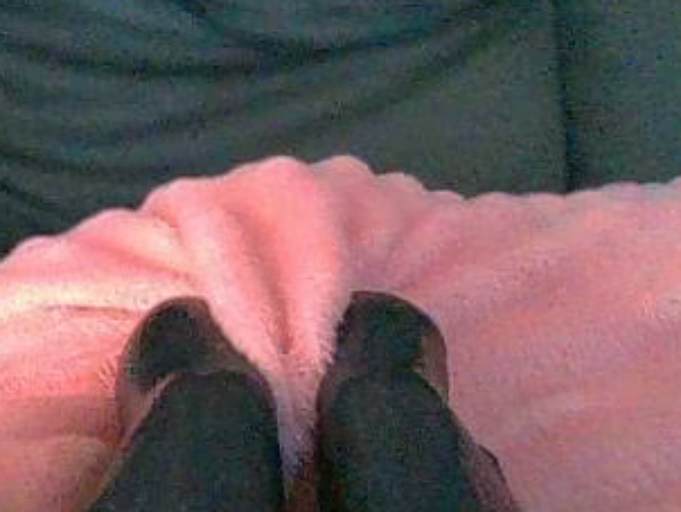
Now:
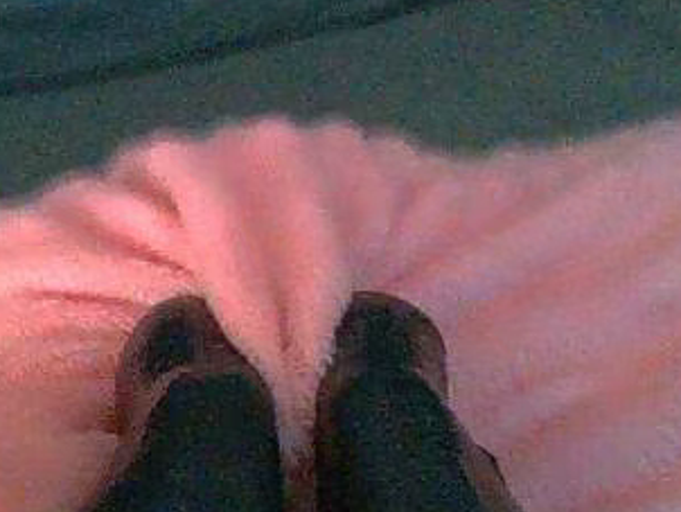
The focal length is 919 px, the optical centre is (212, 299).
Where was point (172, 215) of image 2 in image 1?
moved
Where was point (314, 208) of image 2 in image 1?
moved
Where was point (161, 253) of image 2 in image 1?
moved
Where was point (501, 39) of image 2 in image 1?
hidden
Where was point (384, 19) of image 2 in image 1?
hidden
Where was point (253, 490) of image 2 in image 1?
on the gripper
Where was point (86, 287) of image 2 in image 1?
moved
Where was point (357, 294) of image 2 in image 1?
on the gripper
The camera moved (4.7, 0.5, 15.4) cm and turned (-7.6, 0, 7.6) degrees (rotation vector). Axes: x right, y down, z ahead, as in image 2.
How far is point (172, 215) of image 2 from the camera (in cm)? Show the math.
Same point in image 1: it moved, so can't triangulate
Depth ~ 11.3 cm
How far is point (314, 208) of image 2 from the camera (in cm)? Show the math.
Same point in image 1: it moved, so can't triangulate
Depth ~ 11.0 cm
